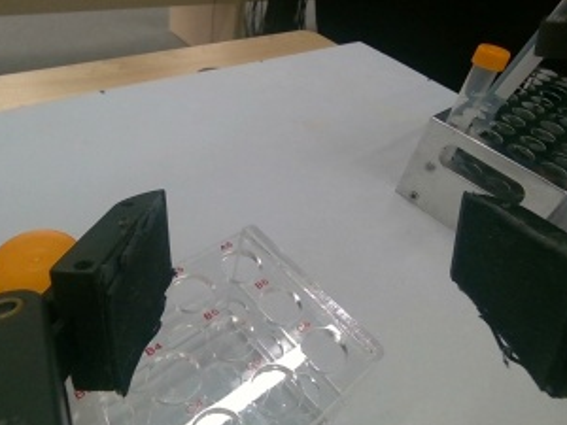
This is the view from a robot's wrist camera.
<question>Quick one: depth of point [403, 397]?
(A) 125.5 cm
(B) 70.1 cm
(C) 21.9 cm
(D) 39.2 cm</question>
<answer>C</answer>
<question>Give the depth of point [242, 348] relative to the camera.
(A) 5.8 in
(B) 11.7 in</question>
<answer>A</answer>
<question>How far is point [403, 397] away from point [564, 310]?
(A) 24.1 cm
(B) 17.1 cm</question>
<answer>B</answer>
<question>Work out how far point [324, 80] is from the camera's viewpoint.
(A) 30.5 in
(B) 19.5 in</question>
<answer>B</answer>
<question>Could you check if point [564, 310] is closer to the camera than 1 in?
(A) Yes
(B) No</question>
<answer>B</answer>
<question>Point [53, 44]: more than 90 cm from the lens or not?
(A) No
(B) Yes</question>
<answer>B</answer>
